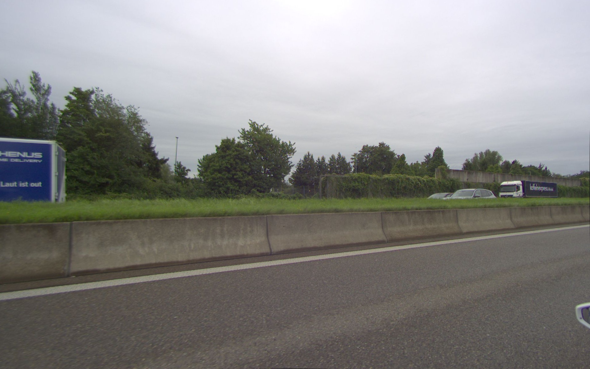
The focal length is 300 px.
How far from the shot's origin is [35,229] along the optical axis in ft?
15.4

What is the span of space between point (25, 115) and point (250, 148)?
23.2 meters

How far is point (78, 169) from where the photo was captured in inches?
467

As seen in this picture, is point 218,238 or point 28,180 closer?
point 218,238

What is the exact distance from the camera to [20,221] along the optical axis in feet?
15.4

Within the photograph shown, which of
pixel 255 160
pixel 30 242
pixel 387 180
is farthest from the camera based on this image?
pixel 387 180

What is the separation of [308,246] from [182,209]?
2.86 metres

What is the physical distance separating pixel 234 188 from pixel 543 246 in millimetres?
33075

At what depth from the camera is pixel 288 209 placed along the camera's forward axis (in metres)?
7.27

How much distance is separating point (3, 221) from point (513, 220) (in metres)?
15.1

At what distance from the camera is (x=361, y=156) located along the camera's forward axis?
2850 inches

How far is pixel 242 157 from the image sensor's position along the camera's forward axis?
1561 inches

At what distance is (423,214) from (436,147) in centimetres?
5857

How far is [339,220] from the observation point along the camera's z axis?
25.5 feet

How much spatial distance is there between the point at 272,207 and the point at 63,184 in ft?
23.3

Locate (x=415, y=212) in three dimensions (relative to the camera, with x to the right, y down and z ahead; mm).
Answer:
(3623, 767, 9253)

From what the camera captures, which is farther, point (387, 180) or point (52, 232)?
point (387, 180)

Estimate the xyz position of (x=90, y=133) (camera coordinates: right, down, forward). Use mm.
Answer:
(-22498, -5534, 32959)

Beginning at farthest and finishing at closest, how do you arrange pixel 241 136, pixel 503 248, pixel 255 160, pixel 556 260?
1. pixel 241 136
2. pixel 255 160
3. pixel 503 248
4. pixel 556 260

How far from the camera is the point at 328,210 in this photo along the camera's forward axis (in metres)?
7.78

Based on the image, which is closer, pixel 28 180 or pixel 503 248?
pixel 503 248

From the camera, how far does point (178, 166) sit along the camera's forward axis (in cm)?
3861

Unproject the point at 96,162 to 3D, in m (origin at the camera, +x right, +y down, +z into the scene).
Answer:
(-8.09, -0.95, 12.17)
